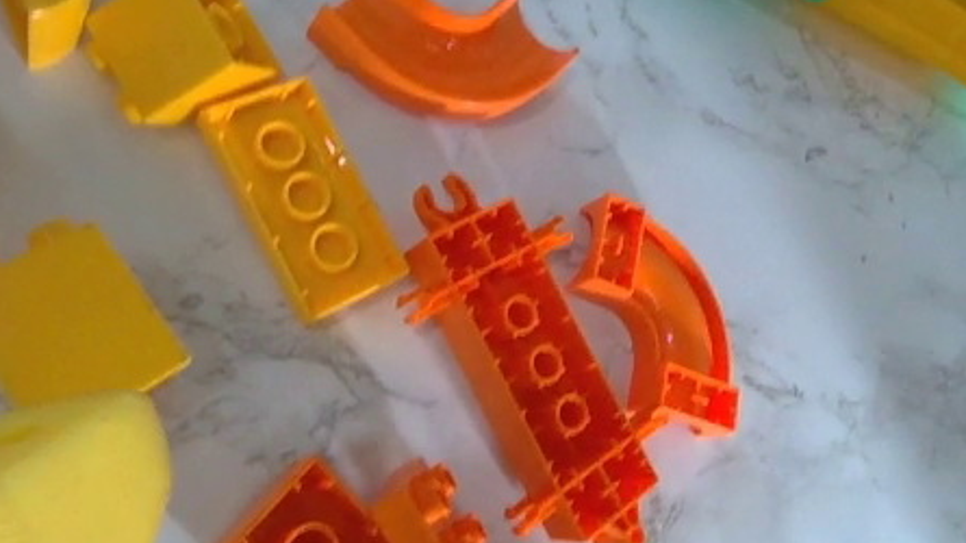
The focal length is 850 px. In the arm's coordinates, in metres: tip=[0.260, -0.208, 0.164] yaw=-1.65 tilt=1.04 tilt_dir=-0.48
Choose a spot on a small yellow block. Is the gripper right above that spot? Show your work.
Small yellow block: pixel (61, 322)
Spot straight below the gripper: (279, 484)
Error right in the picture ≈ -0.052 m
Error up in the picture ≈ 0.029 m
Picture right, in the arm's axes = (cos(yaw), sin(yaw)) = (cos(-1.65), sin(-1.65)) = (-0.079, -0.997)
Picture up, in the arm's axes = (-sin(yaw), cos(yaw)) = (0.997, -0.079)
Move = error right * picture right + error up * picture up = -0.052 * (-0.079, -0.997) + 0.029 * (0.997, -0.079) = (0.033, 0.050) m
Target = tip + move = (0.260, -0.208) + (0.033, 0.050) = (0.293, -0.158) m
Length of the move = sqrt(0.033^2 + 0.050^2) = 0.060 m
Lined up (within 0.02 m)? 0.060 >= 0.02, so no
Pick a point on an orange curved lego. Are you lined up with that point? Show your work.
Orange curved lego: pixel (428, 59)
Spot straight below the gripper: (279, 484)
Error right in the picture ≈ 0.028 m
Error up in the picture ≈ 0.126 m
Picture right, in the arm's axes = (cos(yaw), sin(yaw)) = (cos(-1.65), sin(-1.65)) = (-0.079, -0.997)
Picture up, in the arm's axes = (-sin(yaw), cos(yaw)) = (0.997, -0.079)
Move = error right * picture right + error up * picture up = 0.028 * (-0.079, -0.997) + 0.126 * (0.997, -0.079) = (0.123, -0.038) m
Target = tip + move = (0.260, -0.208) + (0.123, -0.038) = (0.383, -0.246) m
Length of the move = sqrt(0.123^2 + (-0.038)^2) = 0.129 m
Lined up (within 0.02 m)? 0.129 >= 0.02, so no
